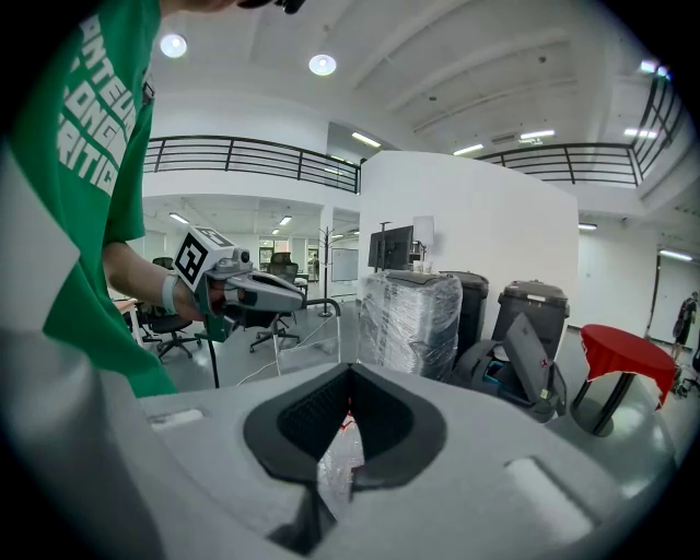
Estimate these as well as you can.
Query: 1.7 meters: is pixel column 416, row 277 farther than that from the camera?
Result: No.
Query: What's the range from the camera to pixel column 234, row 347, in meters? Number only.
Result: 1.803
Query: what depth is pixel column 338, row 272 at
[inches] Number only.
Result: 157.5
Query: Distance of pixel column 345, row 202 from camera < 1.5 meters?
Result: No.
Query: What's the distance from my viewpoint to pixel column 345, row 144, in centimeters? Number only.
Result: 468.0
